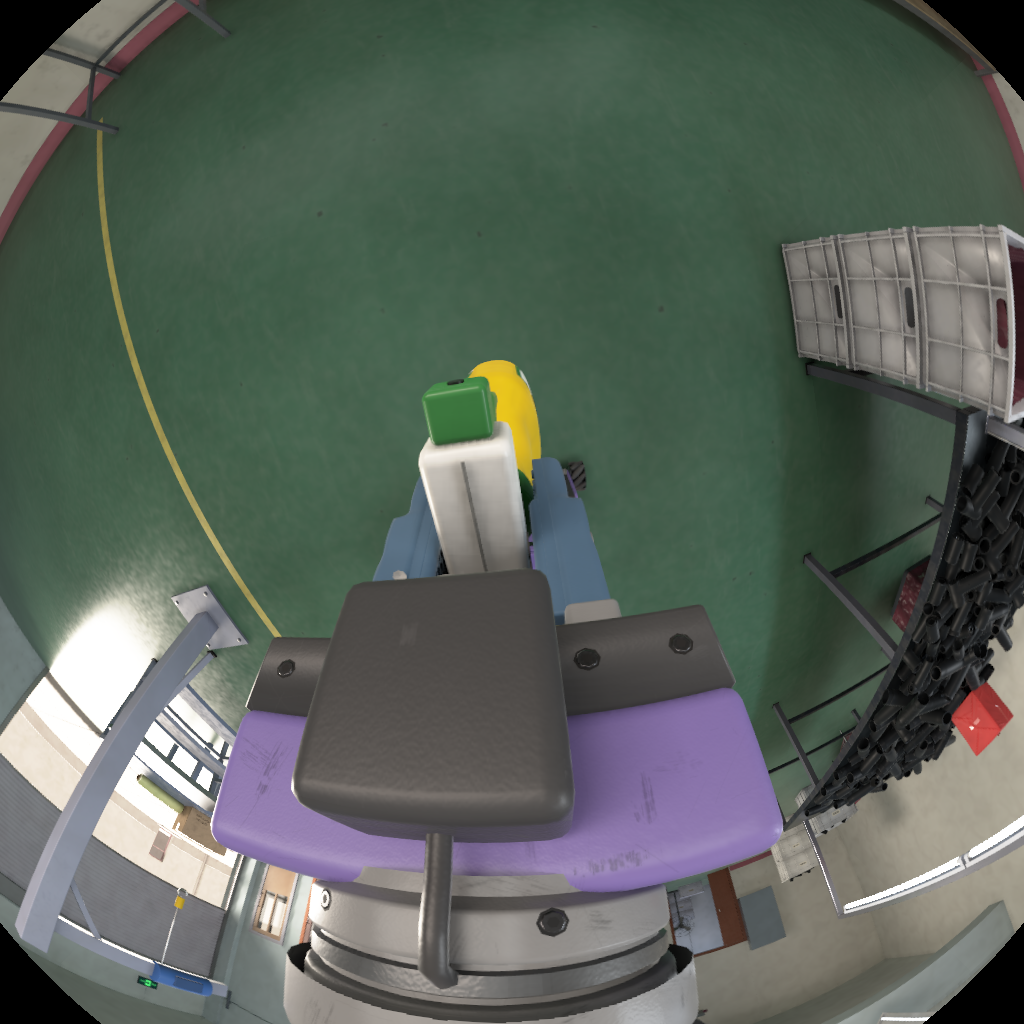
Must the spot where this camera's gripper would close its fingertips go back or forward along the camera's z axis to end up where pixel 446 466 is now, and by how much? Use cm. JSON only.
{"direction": "back", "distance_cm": 6.3}

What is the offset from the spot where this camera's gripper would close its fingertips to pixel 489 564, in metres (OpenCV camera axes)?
(0.001, 0.022, -0.047)

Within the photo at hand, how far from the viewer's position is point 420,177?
904 millimetres

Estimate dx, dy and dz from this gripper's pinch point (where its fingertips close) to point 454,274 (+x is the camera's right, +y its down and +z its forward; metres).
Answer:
(-0.169, -0.724, 0.901)

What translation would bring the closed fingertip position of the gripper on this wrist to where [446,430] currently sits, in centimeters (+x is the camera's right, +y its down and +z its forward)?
(-0.8, -1.2, -6.4)

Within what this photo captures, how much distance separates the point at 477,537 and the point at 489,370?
0.16 m

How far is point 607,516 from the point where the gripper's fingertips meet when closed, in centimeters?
132.1

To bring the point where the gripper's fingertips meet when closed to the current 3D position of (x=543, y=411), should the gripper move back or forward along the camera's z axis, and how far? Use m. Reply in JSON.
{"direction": "forward", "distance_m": 1.101}

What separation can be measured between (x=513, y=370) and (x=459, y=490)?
0.577 feet

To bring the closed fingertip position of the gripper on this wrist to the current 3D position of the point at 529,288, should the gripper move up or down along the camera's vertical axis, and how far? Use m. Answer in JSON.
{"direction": "up", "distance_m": 0.680}

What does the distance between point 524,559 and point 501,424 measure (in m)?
0.04

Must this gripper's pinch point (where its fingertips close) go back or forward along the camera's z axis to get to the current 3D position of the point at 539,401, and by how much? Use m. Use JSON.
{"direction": "forward", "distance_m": 1.086}

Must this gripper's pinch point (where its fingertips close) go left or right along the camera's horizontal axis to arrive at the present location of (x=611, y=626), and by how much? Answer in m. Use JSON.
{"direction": "right", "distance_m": 0.027}

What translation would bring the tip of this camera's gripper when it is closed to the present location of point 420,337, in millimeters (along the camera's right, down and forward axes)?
(-281, -544, 988)

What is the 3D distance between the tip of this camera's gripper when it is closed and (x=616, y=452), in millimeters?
1236

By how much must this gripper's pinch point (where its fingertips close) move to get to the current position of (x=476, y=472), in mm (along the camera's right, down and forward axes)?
(-1, -2, -62)

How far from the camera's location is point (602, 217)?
973mm

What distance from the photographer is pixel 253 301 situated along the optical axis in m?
1.05

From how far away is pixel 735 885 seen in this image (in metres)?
4.85

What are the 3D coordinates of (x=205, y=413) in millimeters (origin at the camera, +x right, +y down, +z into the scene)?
(-1223, -393, 1214)
